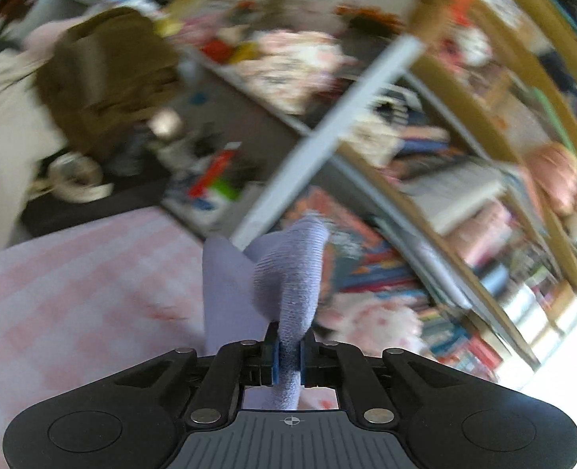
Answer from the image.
Comparing how far the spot at (359, 132) and the spot at (52, 194) are from the camera, the nearer is the spot at (52, 194).
The z-distance from the camera to the spot at (179, 254) is forty-seven centimetres.
The spot at (79, 225) has a depth from the camera of thirty-two centimetres.
Along the camera's viewing axis, the spot at (313, 164) is fifty-three centimetres out.
By my estimate, the spot at (520, 356) is sixty-eight centimetres from the camera.
The depth at the spot at (481, 185) is fifty-two centimetres.
